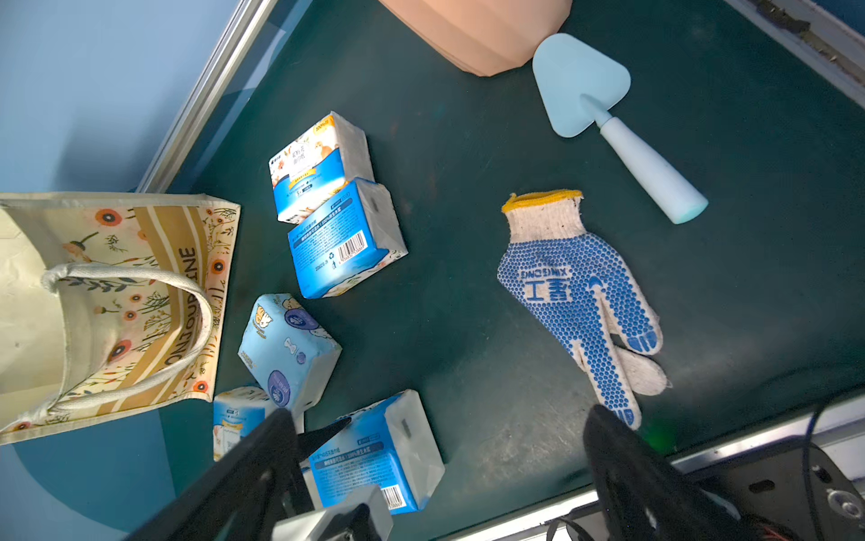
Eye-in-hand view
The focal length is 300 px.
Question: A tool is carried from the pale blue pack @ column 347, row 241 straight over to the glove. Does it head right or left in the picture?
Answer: right

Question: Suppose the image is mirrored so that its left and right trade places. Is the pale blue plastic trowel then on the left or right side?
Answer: left

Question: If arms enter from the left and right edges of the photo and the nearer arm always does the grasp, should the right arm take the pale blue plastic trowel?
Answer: yes

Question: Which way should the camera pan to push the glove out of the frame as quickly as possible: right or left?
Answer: left

